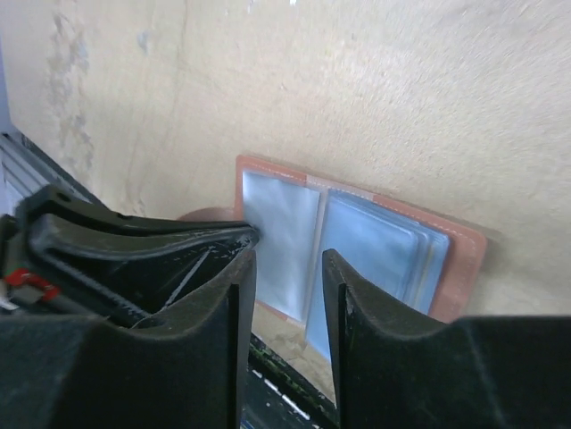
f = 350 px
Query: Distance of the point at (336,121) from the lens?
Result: The camera is separated from the point at (336,121) by 19.0 cm.
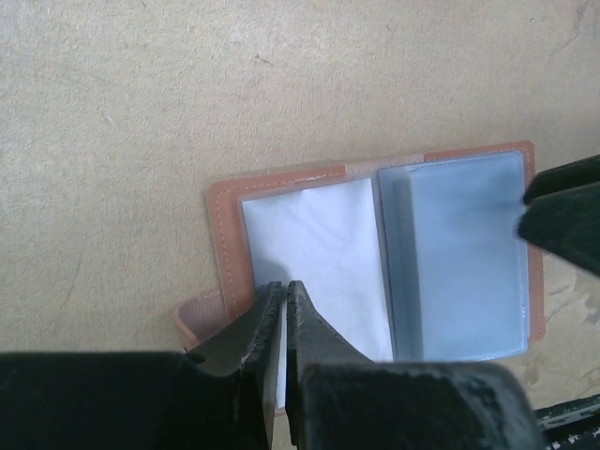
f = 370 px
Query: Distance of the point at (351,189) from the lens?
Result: The camera is separated from the point at (351,189) by 16.1 cm.
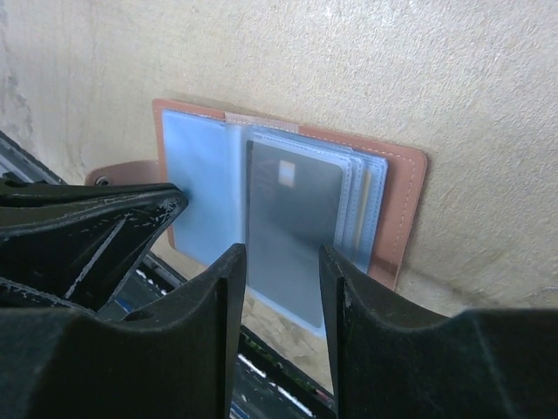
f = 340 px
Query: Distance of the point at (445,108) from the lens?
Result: The camera is separated from the point at (445,108) by 12.0 cm.
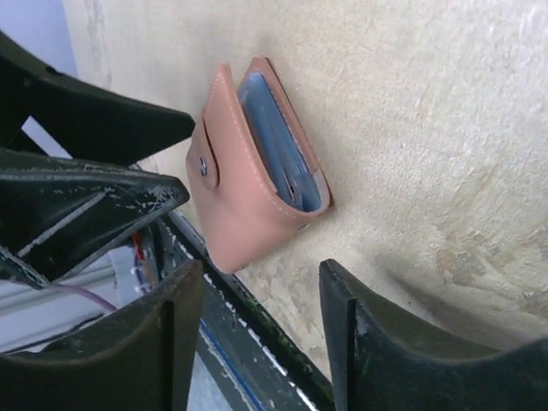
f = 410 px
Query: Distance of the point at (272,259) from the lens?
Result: The camera is separated from the point at (272,259) by 22.2 cm.
